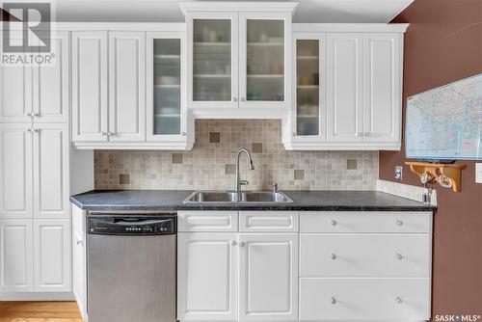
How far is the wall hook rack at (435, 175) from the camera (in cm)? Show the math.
Endpoints: (404, 163), (466, 166)
True span ≈ 36.4 cm
Apparent span = √((466 − 404)² + (166 − 163)²) = 62 px
Focal length ≈ 280 px
Distance from the camera = focal length × true span / apparent span = 280 × 36.4 / 62 = 164.4 cm
